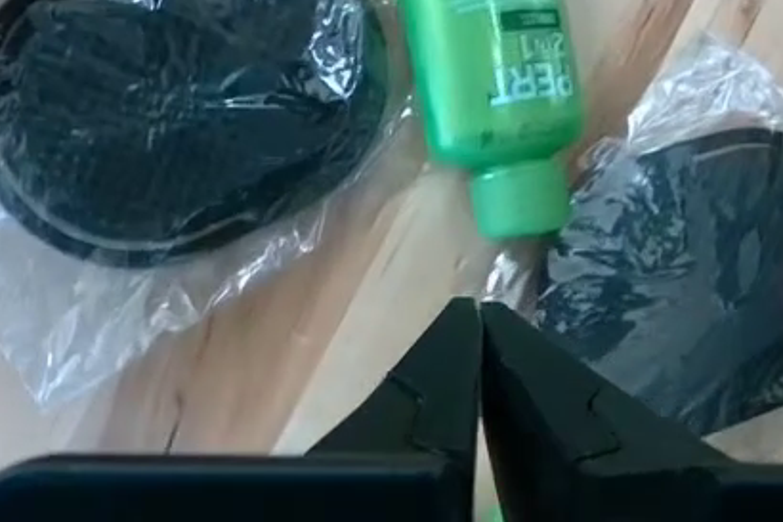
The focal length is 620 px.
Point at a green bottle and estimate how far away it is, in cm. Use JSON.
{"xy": [499, 88], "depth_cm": 13.2}
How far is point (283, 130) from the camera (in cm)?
14.3
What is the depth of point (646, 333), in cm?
15.4
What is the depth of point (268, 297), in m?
0.149
